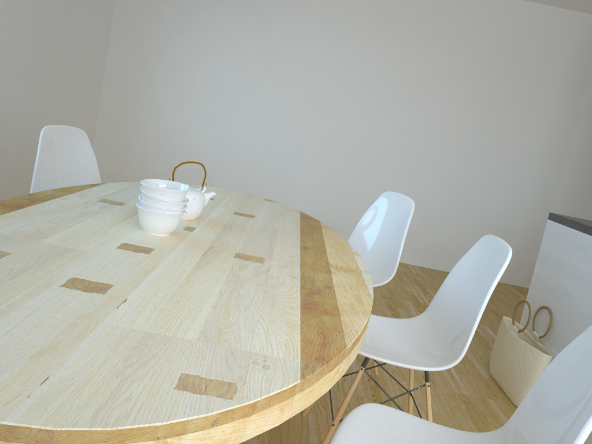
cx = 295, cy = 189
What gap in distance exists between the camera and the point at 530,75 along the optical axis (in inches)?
193

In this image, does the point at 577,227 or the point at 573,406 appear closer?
the point at 573,406

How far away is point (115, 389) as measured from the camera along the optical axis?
0.73 m

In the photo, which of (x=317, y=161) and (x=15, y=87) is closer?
(x=15, y=87)

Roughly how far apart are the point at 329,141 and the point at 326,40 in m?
0.96

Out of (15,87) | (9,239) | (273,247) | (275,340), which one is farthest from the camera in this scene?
(15,87)

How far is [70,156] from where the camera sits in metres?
2.68

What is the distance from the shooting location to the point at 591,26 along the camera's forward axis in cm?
484

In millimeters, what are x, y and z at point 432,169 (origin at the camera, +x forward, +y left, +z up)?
(5023, -1342, 197)

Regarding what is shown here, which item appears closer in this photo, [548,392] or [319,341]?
[319,341]

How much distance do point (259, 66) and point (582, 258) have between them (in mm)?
3372

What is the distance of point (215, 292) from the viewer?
1.19 metres

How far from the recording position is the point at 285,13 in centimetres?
485

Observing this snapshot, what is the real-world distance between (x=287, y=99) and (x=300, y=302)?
12.7ft

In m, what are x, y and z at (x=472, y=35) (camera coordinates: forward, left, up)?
(4.86, -1.67, 1.47)

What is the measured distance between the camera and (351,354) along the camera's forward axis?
1.08 m

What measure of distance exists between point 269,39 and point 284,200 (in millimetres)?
1566

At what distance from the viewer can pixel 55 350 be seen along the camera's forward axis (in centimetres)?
80

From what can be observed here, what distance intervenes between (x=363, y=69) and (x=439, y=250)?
1.95 meters

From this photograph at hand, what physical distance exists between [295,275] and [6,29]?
286 centimetres

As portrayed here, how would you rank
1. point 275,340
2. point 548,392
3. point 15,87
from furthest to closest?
point 15,87 > point 548,392 > point 275,340

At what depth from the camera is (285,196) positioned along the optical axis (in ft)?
16.6

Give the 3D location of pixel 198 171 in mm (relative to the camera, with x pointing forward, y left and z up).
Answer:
(5043, 960, 175)
